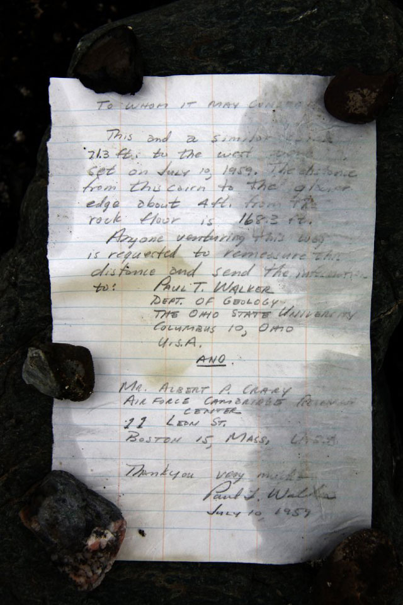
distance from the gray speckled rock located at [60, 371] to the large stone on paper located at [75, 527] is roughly 6 cm
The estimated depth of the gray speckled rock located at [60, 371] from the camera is 27 cm.
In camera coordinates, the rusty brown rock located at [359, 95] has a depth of 27 cm.
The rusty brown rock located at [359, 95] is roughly 3 cm across.
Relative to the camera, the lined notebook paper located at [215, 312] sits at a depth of 28 cm.
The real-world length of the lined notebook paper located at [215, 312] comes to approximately 19 cm.
